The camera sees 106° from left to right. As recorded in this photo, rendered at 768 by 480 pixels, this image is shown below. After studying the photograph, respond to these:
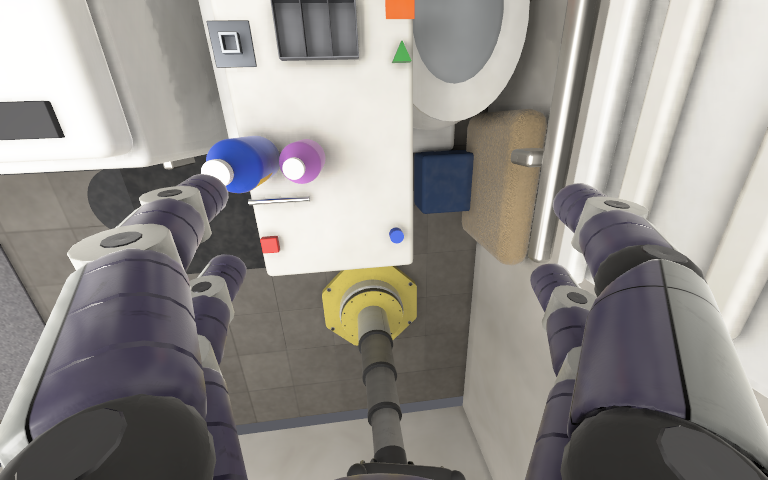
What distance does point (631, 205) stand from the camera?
0.479 feet

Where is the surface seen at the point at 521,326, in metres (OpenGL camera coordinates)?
(0.617, -0.388, -1.315)

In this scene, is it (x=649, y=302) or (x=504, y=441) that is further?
(x=504, y=441)

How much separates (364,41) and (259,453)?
7.942 ft

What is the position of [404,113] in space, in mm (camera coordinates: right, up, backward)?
(47, 289, -670)

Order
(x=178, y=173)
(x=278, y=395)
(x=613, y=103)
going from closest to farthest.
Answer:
(x=613, y=103) → (x=178, y=173) → (x=278, y=395)

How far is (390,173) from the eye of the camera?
71.6cm

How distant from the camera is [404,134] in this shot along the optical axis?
68.7cm

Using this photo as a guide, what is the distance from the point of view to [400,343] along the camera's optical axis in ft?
6.397

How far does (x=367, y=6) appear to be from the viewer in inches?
23.21

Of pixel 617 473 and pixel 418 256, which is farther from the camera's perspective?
pixel 418 256

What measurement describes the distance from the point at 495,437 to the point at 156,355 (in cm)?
208.3

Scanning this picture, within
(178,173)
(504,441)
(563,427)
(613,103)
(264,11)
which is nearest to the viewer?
(563,427)

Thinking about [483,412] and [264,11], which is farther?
[483,412]

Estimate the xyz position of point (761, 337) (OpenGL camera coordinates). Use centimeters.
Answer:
(36.7, -9.5, -28.5)

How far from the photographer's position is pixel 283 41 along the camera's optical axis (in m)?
0.592

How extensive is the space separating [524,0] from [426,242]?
111.4cm

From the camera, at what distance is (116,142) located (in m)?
0.567

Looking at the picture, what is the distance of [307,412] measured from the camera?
2081mm

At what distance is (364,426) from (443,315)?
102.3 cm

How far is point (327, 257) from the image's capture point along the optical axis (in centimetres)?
77.8

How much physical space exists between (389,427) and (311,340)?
0.978 meters

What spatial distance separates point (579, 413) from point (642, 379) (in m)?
0.014
